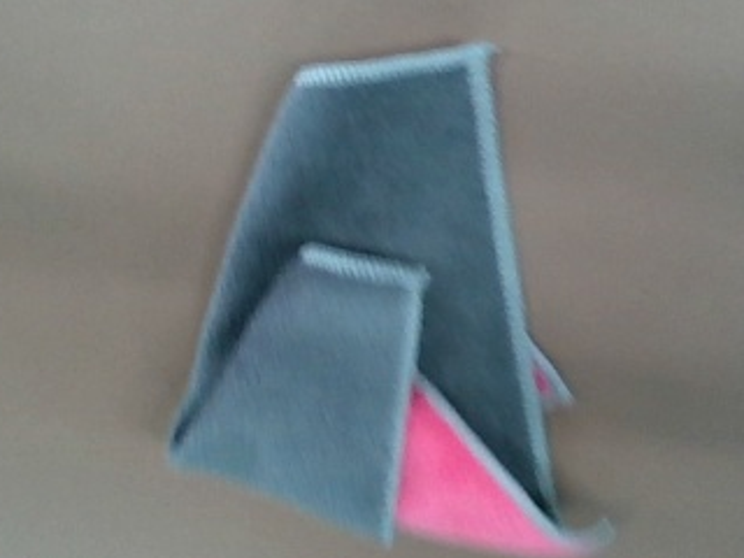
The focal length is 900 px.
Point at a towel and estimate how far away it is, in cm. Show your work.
Location: (373, 384)
Edges: (292, 84), (397, 528)
Size in the image = √((397 − 292)² + (528 − 84)²) = 456 px
Physical size ≈ 17.3 cm
Depth = focal length × physical size ÷ size in the image = 900 × 17.3 ÷ 456 = 34.1 cm
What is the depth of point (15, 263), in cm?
34.2
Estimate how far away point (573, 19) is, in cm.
30.0
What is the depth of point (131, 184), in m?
0.329
